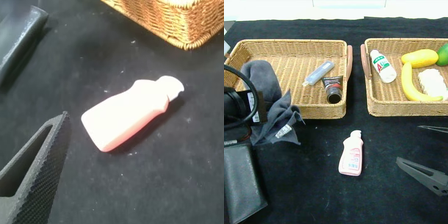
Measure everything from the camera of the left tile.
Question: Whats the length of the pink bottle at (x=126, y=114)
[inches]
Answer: I make the pink bottle at (x=126, y=114) about 4.6 inches.

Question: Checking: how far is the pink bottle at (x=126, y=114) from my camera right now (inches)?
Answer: Looks like 10.1 inches.

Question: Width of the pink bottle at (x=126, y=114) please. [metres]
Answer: Something like 0.046 metres.

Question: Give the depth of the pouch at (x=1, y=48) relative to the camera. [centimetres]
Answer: I'd estimate 36.4 centimetres.

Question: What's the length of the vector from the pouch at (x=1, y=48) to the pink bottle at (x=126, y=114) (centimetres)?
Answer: approx 25.2 centimetres

